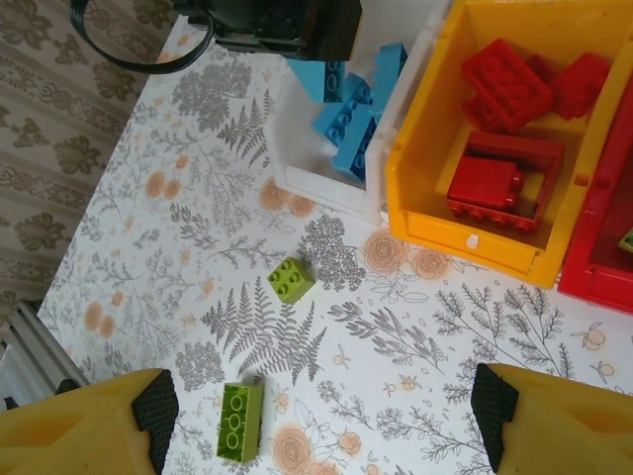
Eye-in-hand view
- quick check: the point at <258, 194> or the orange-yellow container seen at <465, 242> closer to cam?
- The orange-yellow container seen at <465, 242> sits closer.
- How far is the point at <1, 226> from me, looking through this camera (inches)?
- It's 23.3 inches away.
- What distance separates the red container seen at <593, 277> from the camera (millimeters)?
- About 222 millimeters.
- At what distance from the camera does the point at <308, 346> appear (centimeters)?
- The point at <308, 346> sits about 35.5 centimeters away.
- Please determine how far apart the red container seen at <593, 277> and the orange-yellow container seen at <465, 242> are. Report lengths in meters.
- approx 0.077 meters
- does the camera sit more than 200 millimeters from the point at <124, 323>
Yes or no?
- Yes
